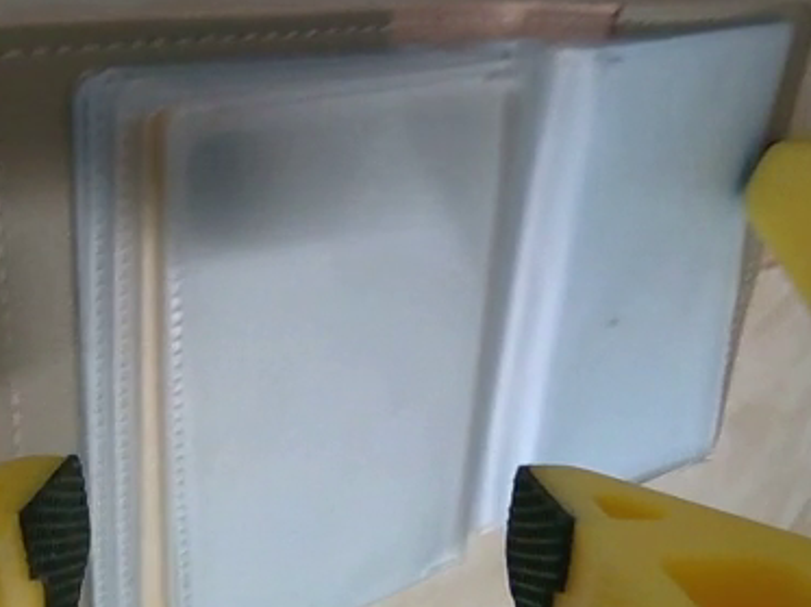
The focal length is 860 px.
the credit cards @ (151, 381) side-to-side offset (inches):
left: 0.8
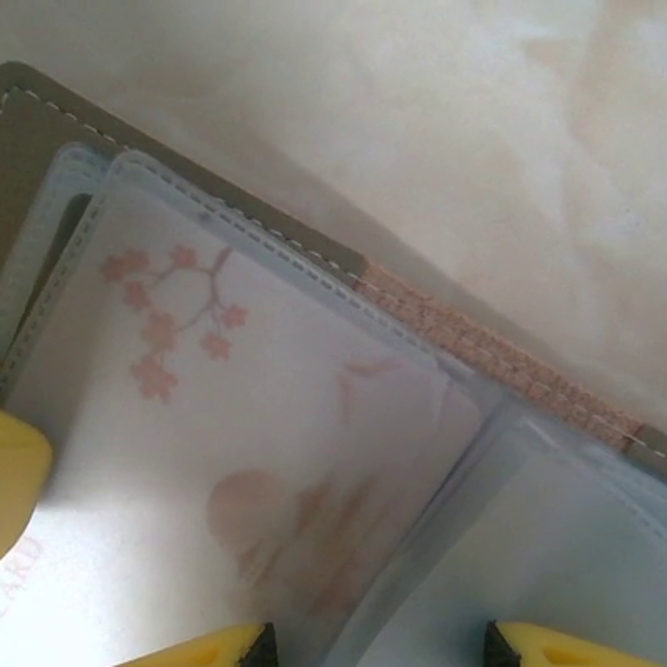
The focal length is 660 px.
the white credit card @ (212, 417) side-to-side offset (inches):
left: 0.9
